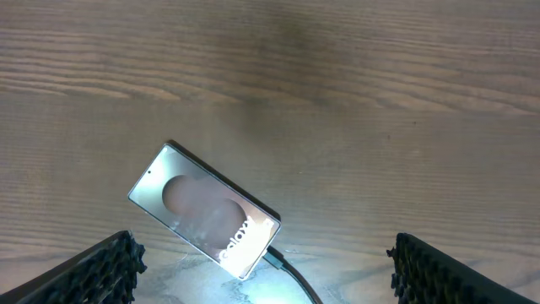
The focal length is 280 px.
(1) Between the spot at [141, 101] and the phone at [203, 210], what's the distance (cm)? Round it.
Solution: 15 centimetres
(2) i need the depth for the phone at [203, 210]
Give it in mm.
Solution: 309 millimetres
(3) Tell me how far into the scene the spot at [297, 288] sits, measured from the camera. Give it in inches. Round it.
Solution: 12 inches
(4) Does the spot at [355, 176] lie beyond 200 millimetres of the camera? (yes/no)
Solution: yes
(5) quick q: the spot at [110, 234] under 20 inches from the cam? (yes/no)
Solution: yes
